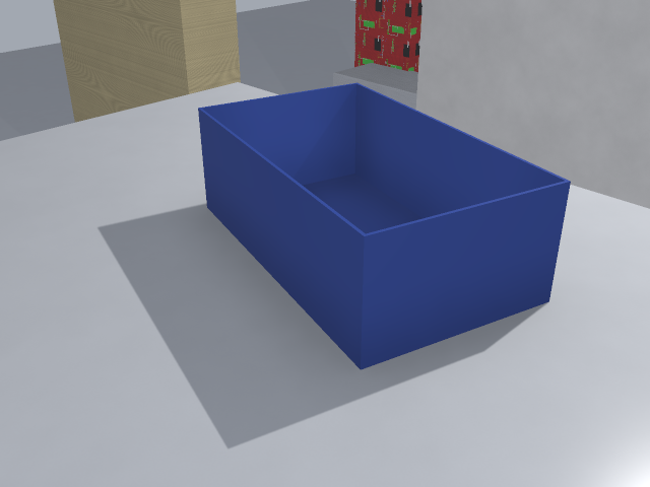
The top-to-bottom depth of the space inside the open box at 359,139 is 6.8 cm.
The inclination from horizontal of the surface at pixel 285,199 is 90 deg.
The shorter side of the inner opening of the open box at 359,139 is 11.5 cm.
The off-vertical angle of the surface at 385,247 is 0 deg.
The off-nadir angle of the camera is 62 deg.
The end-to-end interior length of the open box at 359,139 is 19.7 cm.
